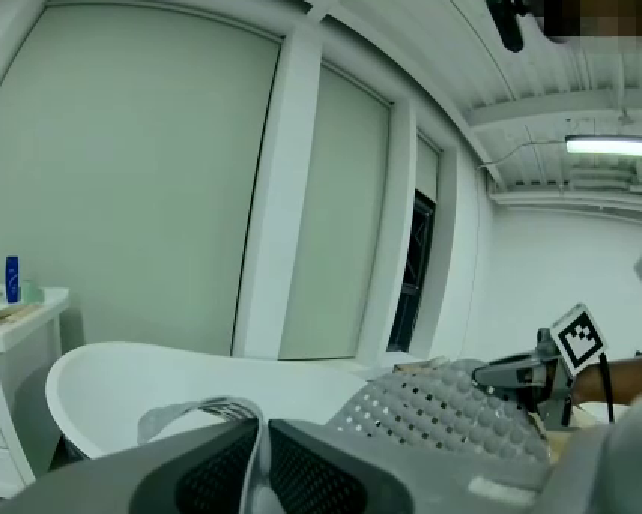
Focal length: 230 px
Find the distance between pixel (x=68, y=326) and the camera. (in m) about 0.567 metres
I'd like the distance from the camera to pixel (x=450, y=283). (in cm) about 215.1 centimetres
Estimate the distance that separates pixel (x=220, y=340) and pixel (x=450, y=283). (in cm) about 209.6 centimetres
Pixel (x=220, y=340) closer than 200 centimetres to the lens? yes
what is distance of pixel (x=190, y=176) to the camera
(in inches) about 37.5 inches
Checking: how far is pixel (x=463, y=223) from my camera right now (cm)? about 229.8 centimetres
